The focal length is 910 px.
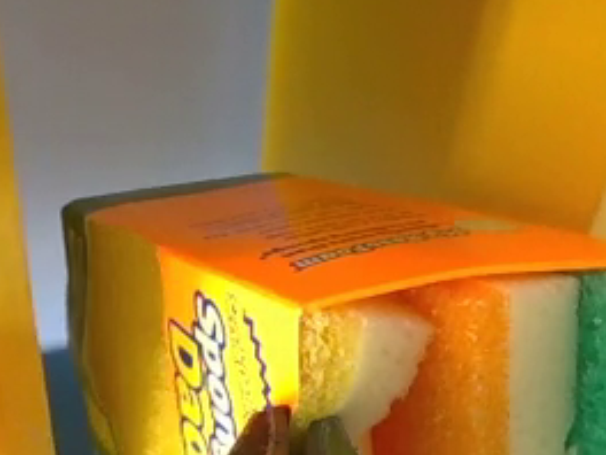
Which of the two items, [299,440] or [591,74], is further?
[591,74]

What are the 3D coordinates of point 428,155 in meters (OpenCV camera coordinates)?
(0.036, -0.020, 0.264)

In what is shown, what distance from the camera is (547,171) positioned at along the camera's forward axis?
0.212 metres

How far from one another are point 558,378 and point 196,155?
300 millimetres

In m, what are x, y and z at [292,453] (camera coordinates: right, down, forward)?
(-0.001, 0.033, 0.127)

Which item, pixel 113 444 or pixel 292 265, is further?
pixel 113 444

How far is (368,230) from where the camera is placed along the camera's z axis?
17.4cm

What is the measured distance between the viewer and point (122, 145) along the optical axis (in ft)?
1.358

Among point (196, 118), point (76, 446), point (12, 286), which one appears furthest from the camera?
point (196, 118)

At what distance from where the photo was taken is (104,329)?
203 millimetres

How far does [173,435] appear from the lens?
177 millimetres

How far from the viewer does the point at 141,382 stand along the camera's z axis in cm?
18.8

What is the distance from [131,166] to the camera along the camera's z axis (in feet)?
1.382

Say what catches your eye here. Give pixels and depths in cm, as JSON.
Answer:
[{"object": "orange sponge pack", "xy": [474, 389], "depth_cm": 14.8}]

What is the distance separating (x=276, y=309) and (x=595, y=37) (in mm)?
99

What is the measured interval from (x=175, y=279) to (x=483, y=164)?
0.338ft

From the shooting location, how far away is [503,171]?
0.229 meters
